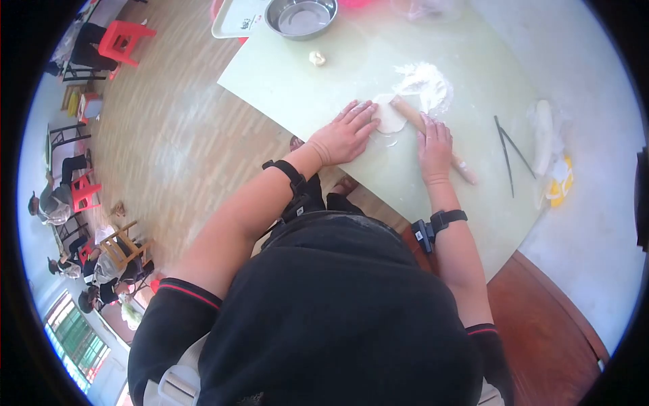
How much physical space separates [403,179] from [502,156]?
0.318m

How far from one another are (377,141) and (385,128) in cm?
3.1

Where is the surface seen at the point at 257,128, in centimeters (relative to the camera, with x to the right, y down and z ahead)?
(-42.4, -38.5, 103.2)

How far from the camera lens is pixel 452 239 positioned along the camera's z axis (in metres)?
0.310

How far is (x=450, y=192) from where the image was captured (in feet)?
1.177

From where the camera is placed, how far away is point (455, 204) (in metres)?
0.350

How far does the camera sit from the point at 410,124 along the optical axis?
0.401 meters

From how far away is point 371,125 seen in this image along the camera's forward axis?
377 millimetres

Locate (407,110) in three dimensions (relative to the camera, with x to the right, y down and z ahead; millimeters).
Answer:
(143, -177, 372)

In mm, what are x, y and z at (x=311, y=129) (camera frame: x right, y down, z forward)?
(-49, -139, 400)

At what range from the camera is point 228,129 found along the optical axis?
3.333 ft

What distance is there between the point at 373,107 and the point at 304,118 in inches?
5.50

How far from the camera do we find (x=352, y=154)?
391mm

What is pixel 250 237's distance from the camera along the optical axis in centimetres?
26.5

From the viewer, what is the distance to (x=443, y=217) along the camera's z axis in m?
0.339
